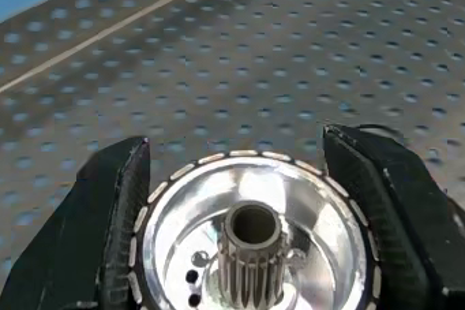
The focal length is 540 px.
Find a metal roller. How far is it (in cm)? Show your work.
Location: (251, 271)
Edges: (130, 275), (379, 275)
Size in the image = 379 − 130 = 249 px
Actual size ≈ 3.5 cm
Depth = focal length × actual size ÷ size in the image = 540 × 3.5 ÷ 249 = 7.6 cm
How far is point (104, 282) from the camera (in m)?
0.066
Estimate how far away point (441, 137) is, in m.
0.245
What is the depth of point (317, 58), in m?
0.295
